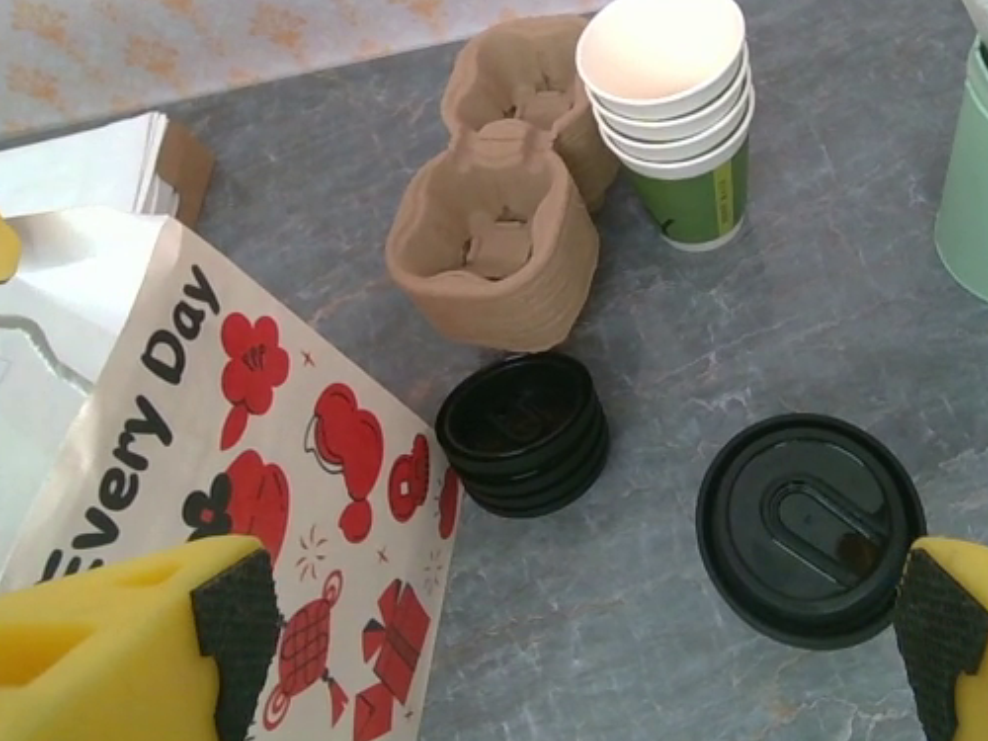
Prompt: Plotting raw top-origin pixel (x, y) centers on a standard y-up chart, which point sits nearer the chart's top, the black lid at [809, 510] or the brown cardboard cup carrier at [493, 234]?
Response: the black lid

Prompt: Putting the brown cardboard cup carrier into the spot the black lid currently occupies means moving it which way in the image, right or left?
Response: right

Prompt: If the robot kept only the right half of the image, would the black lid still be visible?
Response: yes

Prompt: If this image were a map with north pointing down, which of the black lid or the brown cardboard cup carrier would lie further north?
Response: the black lid

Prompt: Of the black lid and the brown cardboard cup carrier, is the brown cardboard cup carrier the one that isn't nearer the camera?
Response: yes

